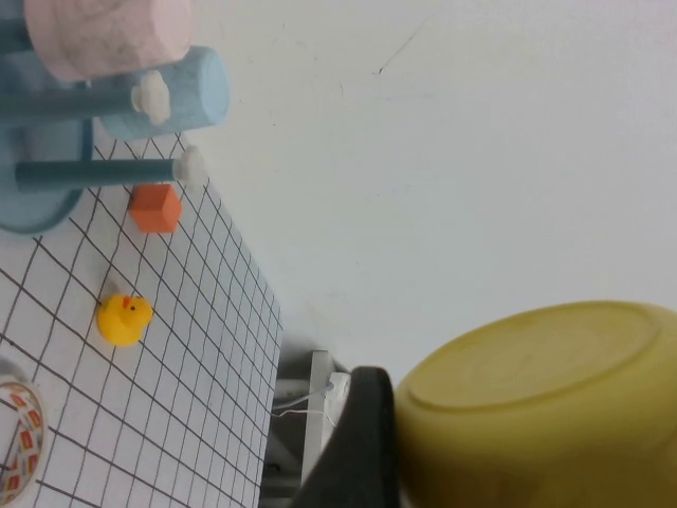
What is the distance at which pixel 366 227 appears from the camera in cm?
90.1

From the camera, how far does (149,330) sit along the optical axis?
0.67m

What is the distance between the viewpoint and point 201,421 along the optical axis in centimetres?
78.8

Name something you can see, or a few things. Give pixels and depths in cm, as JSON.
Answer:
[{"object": "cup stand", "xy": [36, 196], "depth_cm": 51.1}]

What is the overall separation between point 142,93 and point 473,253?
601mm

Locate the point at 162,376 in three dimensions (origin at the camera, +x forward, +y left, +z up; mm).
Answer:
(693, 191, -126)

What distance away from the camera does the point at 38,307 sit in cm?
50.9

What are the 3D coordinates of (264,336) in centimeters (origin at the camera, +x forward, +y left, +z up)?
(104.8, 12.4, -12.6)

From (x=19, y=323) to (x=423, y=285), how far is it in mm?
636

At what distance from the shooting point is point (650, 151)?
72.1 centimetres

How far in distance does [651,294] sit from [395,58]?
0.56 metres

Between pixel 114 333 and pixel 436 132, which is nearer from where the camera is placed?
pixel 114 333

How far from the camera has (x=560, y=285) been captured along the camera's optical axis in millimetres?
953

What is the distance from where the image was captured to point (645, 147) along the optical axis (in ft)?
2.35

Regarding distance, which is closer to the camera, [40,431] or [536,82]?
[40,431]

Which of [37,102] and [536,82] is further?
[536,82]

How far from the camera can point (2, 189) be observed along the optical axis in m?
0.47

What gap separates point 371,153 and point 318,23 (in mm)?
183
